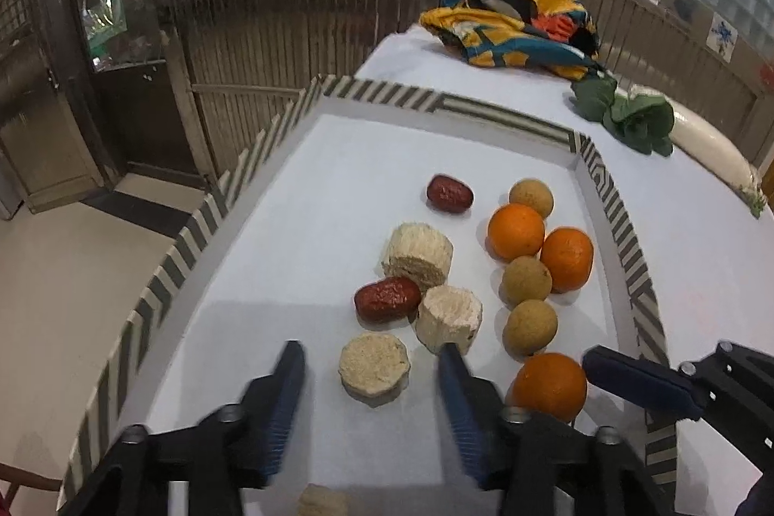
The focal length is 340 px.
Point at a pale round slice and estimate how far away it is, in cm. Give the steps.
Pixel: (375, 364)
Endpoints: (338, 367), (408, 371)
Size in the image = √((408 - 338)² + (371 - 367)²) = 70 px
Real size ≈ 2.6 cm
Distance from the camera = focal length × real size / size in the image = 340 × 2.6 / 70 = 12.6 cm
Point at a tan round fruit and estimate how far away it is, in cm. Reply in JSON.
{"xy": [526, 278], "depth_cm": 14.2}
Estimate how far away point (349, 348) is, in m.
0.125
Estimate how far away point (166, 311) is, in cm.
12.3
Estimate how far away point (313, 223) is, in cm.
18.0
